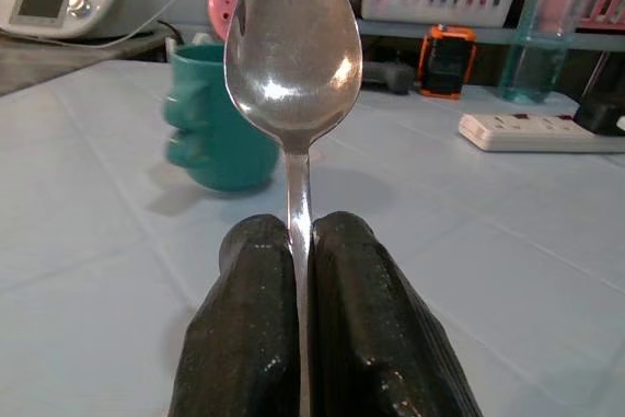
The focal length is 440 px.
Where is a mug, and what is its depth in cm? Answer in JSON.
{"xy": [222, 151], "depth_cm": 28.9}
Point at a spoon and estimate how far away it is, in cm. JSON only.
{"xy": [292, 55], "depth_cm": 12.5}
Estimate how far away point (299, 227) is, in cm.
10.0
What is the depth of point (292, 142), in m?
0.126
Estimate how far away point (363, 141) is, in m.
0.426
